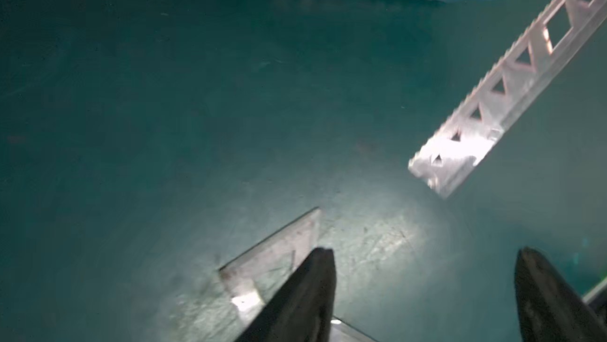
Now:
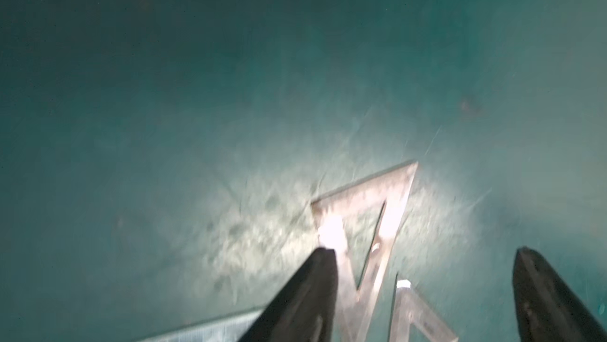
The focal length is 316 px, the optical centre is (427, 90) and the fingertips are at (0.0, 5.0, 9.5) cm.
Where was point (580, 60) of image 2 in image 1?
[467, 79]
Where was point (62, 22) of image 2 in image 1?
out of view
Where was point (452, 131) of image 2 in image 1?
[350, 172]
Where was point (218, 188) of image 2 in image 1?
[118, 283]
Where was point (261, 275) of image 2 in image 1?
out of view
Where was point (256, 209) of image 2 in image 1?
[161, 292]
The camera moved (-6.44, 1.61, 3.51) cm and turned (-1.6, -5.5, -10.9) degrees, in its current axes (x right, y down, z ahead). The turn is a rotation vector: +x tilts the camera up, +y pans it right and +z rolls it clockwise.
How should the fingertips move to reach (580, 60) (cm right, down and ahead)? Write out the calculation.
Same point in image 1: (467, 79)
Lens distortion: small
With the camera's turn undone = (467, 79) rotated by (1.6, 5.5, 10.9) degrees = (500, 81)
Parallax in x = 500 - 580 = -80 px
Pixels from centre = 500 - 427 = 73 px
Depth = (focal length * move right - pixels from centre * move ahead) / parallax = (316 * (-6.44) - 73 * 3.51) / (-80) = (-2035.04 - 256.23) / (-80) = -2291.27 / (-80) = 28.6 cm
Right of the camera = (x - centre x) * depth / focal length = (580 - 427) * 28.6 / 316 = 13.8 cm
Down from the camera = (y - centre y) * depth / focal length = (60 - 90) * 28.6 / 316 = -2.7 cm
From the fingertips = (right, down, depth) - fingertips = (13.8, -2.7, 28.6) - (0.0, 5.0, 9.5) = (13.8, -7.7, 19.1) cm
Between the fingers? no
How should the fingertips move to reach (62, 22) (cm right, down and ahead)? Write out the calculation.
Same point in image 1: out of view, so can't triangulate
Estimated depth ~ 12.7 cm
Right of the camera ~ -14.8 cm
Down from the camera ~ -2.6 cm
From the fingertips = (right, down, depth) - fingertips = (-14.8, -2.6, 12.7) - (0.0, 5.0, 9.5) = (-14.8, -7.6, 3.2) cm
Between the fingers? no
